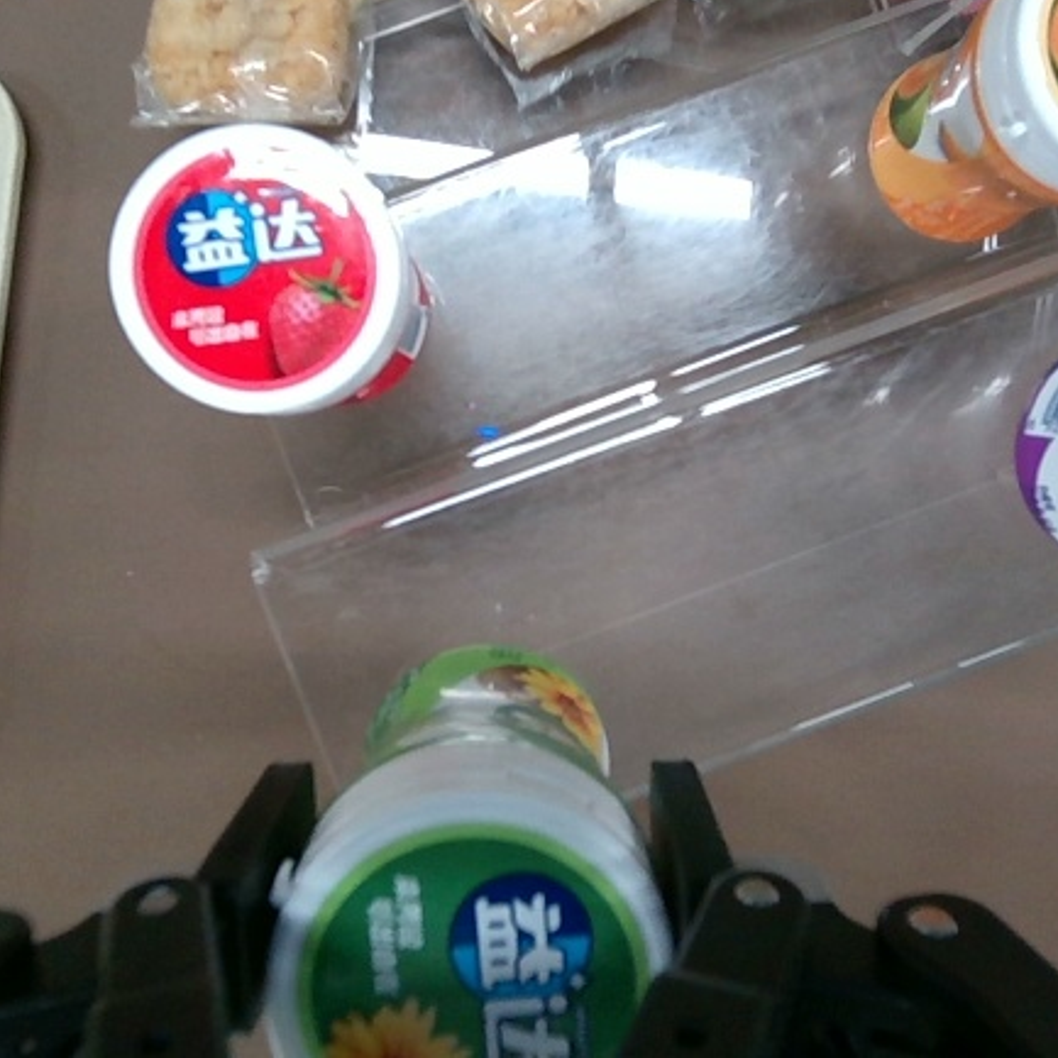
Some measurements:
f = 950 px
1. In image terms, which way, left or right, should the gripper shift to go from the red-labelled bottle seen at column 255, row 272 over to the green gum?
Right
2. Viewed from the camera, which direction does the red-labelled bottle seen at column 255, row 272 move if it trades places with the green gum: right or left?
Right
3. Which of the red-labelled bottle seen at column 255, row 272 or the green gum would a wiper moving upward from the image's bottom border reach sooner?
The green gum
